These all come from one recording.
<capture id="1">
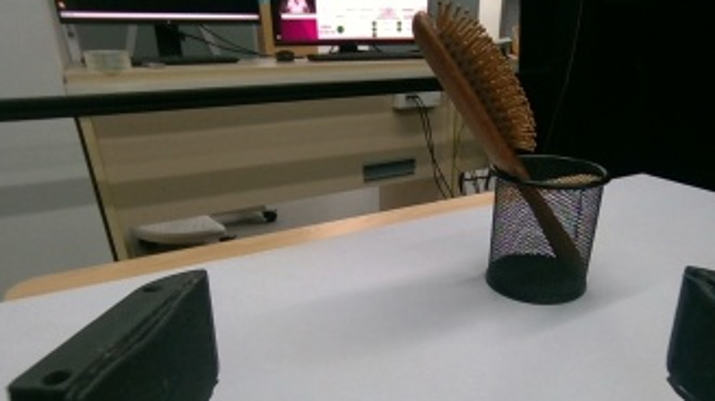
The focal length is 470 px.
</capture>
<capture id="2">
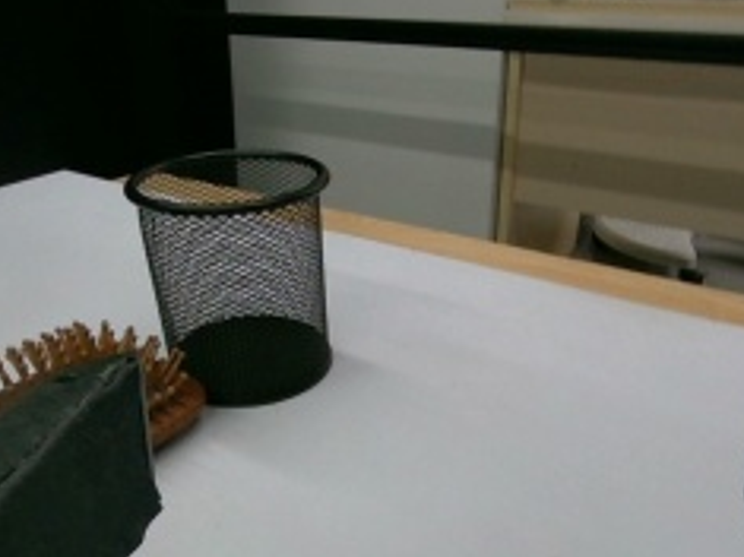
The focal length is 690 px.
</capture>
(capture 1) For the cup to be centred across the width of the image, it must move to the left.
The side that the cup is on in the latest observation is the left.
